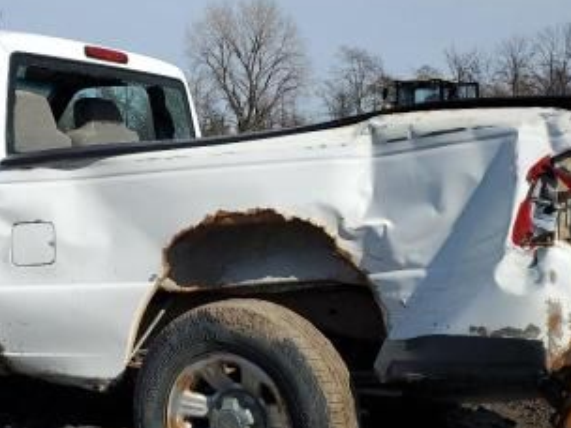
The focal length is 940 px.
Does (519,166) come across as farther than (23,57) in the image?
No

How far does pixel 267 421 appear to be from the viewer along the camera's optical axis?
3509 mm

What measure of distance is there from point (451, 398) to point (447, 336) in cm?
36

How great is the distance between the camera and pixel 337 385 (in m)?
3.37

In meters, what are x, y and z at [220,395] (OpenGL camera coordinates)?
(-0.25, -0.69, -3.57)

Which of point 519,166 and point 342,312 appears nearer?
point 519,166

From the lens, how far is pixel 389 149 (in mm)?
3352

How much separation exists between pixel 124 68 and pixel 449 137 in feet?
8.20

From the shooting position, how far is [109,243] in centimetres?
375

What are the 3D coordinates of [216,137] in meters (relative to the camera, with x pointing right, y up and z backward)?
(-0.26, 0.29, -3.59)

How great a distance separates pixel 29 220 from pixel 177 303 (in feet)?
2.35

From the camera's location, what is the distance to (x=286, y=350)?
3374mm

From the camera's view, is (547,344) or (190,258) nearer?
(547,344)

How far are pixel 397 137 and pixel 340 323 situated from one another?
0.93 metres

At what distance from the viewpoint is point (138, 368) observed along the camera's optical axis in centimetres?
402

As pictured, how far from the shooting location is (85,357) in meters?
3.84

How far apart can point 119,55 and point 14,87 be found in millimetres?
929

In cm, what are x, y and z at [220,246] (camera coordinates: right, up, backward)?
(-27, -13, -382)

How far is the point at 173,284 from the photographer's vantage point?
12.3ft

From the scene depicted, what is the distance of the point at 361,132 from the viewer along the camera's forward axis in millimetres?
3413

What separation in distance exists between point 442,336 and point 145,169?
50.9 inches
